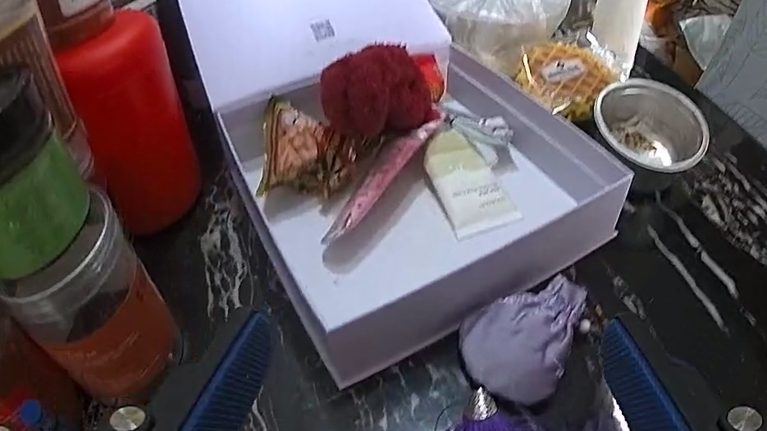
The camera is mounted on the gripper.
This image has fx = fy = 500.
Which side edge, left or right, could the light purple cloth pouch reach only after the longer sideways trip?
left
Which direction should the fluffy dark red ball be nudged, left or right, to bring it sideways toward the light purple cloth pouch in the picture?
right
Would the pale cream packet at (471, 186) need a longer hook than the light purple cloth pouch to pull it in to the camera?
yes
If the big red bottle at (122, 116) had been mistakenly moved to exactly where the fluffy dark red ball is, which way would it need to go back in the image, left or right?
left
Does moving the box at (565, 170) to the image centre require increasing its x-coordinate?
no
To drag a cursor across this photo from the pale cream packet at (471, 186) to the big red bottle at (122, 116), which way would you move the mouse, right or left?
left
